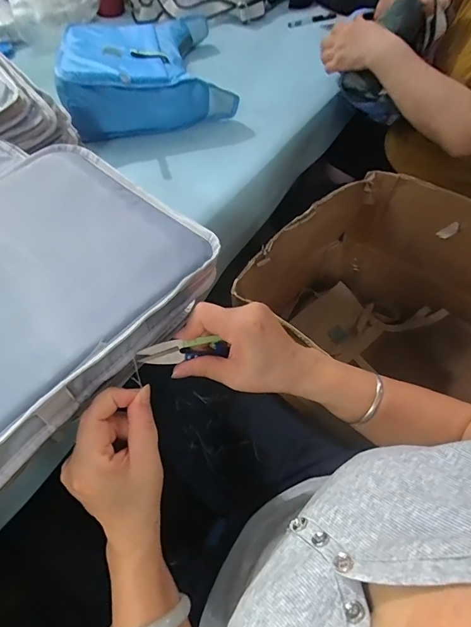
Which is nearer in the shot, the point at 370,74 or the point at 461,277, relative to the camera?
the point at 370,74

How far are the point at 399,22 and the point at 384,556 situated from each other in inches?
33.17

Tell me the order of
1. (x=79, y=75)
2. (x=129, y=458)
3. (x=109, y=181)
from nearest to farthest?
(x=129, y=458), (x=109, y=181), (x=79, y=75)

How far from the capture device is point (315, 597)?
0.221m

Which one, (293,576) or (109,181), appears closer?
(293,576)

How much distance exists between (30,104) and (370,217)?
0.621 metres

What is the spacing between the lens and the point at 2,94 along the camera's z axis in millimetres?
480

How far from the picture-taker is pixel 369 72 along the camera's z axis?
618mm

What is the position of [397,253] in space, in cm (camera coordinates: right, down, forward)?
(36.1, -13.4, 84.6)

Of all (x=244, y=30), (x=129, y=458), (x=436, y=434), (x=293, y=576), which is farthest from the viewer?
(x=244, y=30)

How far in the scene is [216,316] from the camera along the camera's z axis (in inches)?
12.61

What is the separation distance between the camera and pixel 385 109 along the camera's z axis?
684mm

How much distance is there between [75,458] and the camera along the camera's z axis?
0.886 feet

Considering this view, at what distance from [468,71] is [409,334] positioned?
50.5cm

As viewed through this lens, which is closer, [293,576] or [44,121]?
[293,576]

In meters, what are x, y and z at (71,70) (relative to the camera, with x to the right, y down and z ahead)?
(-0.261, -0.386, 0.604)

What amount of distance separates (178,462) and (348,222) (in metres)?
0.578

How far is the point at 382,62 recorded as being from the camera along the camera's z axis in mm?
591

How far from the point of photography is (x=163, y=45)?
751mm

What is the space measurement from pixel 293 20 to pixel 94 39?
1.550ft

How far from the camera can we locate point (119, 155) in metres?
0.674

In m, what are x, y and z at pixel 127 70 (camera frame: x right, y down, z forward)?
(-0.179, -0.403, 0.629)

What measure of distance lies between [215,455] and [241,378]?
0.979 feet
